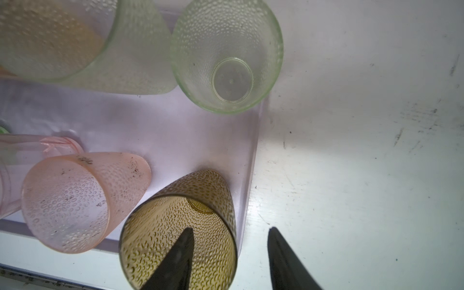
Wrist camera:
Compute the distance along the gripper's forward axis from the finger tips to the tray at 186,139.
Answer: 111 mm
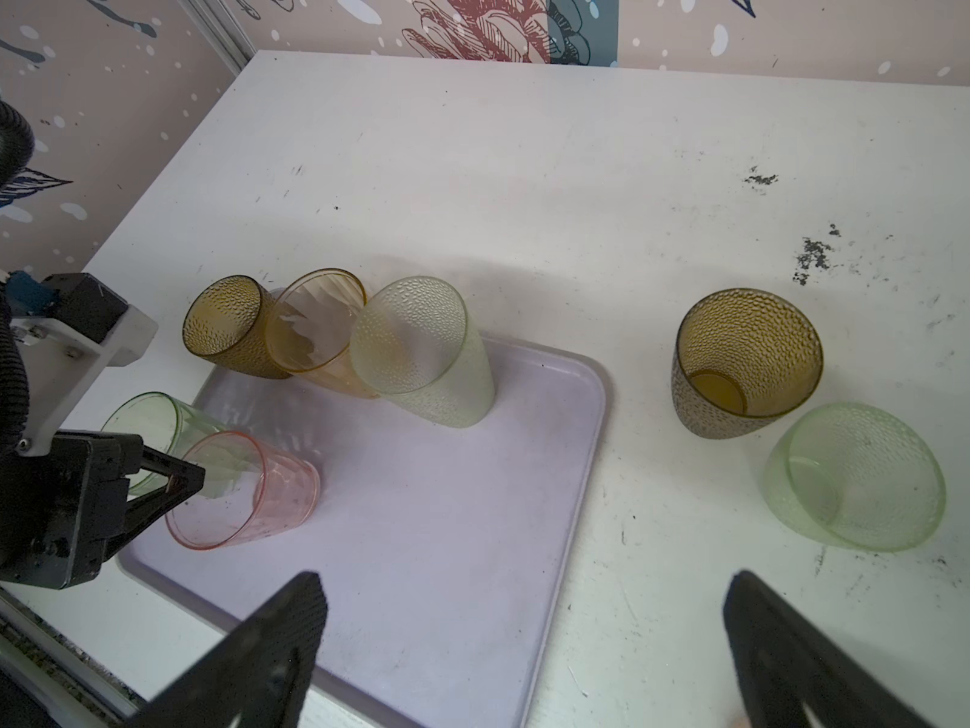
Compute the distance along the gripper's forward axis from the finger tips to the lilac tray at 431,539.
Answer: 163 mm
